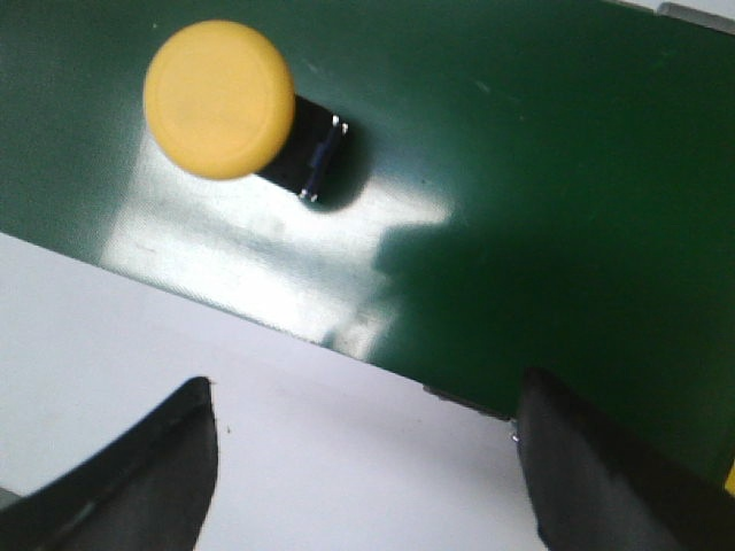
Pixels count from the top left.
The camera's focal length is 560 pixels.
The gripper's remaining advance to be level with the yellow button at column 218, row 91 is 4.2 centimeters.
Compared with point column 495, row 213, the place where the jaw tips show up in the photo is lower.
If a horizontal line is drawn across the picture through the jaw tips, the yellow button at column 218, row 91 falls above it.
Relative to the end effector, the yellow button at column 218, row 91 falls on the left.
